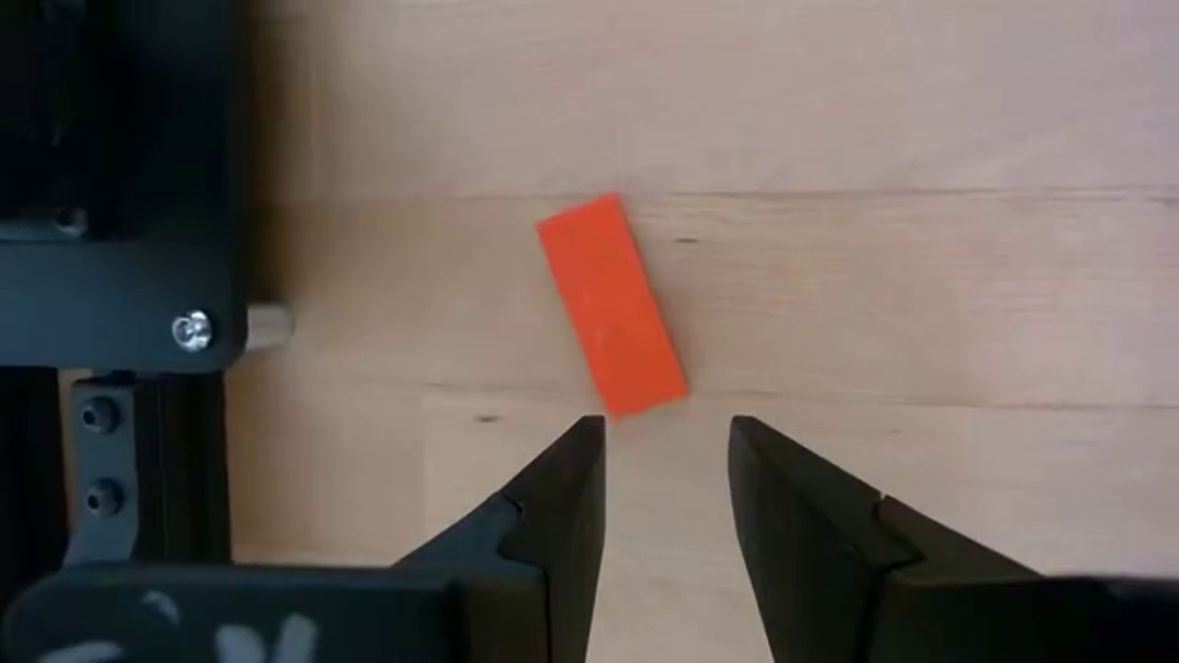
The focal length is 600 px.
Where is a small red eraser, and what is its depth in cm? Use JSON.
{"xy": [612, 304], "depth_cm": 14.2}
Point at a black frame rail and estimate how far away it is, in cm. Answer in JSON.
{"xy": [111, 221], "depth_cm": 13.5}
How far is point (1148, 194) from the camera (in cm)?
12.6
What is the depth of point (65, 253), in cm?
13.7
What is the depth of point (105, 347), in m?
0.138
